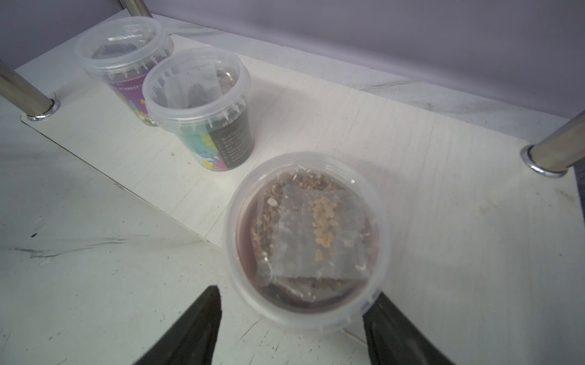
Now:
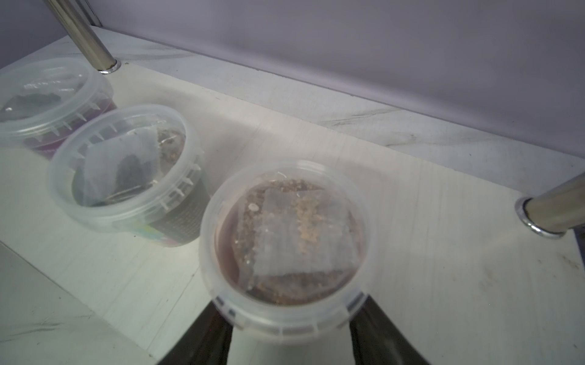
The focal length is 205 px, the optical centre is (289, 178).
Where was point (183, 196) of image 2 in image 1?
[238, 113]
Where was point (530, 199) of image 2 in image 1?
[534, 145]
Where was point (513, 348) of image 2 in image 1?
[503, 253]
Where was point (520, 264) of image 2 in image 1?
[519, 195]
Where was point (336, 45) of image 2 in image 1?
[359, 19]
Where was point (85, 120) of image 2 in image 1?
[157, 62]
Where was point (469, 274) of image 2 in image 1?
[471, 200]
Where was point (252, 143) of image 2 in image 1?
[281, 97]
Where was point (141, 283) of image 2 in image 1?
[197, 194]
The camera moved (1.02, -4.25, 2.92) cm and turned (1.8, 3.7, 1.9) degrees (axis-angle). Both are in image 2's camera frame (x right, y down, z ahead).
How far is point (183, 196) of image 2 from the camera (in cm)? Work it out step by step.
Match in image 1: (238, 113)
Lens distortion: small
Corrected for the turn = (238, 113) rotated by (-1.8, -3.7, -1.9) degrees = (222, 121)
Disparity in y = 121 - 196 = -75 px
Pixels from centre = 121 - 178 = -57 px
Depth = (focal length × move down - pixels from centre × move ahead) / disparity = (205 × (-4.25) - (-57) × 2.92) / (-75) = (-871.25 - (-166.44)) / (-75) = -704.81 / (-75) = 9.4 cm
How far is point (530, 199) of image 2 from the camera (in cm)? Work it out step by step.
Match in image 1: (534, 145)
Lens distortion: small
Corrected for the turn = (534, 145) rotated by (-1.8, -3.7, -1.9) degrees = (502, 146)
Disparity in y = 146 - 199 = -53 px
Pixels from centre = 146 - 178 = -32 px
Depth = (focal length × move down - pixels from centre × move ahead) / disparity = (205 × (-4.25) - (-32) × 2.92) / (-53) = (-871.25 - (-93.44)) / (-53) = -777.81 / (-53) = 14.7 cm
